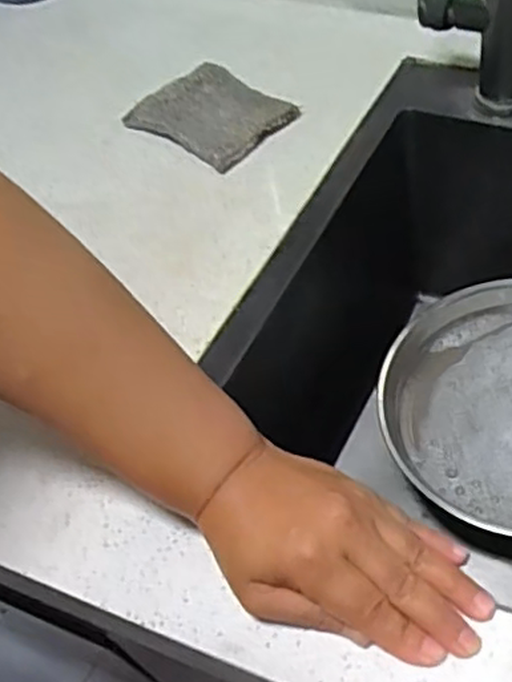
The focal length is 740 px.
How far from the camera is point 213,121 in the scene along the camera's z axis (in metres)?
0.666

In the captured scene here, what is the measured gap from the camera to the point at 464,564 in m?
0.359

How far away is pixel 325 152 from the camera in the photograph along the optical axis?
61.7 cm

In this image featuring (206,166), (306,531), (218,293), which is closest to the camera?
(306,531)

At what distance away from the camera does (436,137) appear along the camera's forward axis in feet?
2.058

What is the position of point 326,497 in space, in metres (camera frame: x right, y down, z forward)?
(0.034, 0.075, 0.347)

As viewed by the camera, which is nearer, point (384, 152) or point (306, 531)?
point (306, 531)

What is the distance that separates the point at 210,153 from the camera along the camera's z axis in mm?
633

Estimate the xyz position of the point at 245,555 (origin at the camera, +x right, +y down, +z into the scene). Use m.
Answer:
(-0.005, 0.100, 0.340)

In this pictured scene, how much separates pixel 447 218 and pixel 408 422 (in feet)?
0.665

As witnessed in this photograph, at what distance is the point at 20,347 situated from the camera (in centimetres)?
33.3

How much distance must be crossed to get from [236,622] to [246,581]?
38 mm

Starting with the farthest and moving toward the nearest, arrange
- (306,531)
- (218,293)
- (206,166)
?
(206,166), (218,293), (306,531)

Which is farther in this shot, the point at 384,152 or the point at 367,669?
the point at 384,152

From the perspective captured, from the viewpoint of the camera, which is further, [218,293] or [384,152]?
[384,152]

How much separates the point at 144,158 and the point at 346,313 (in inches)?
9.51

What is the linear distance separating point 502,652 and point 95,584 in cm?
21.5

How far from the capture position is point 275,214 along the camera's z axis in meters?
0.571

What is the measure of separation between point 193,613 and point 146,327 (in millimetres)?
146

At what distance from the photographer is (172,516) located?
0.412 m

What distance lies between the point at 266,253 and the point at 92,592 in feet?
0.865

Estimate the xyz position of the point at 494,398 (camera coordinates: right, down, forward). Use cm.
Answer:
(20.4, 4.9, 61.3)

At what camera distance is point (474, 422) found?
1.973 feet
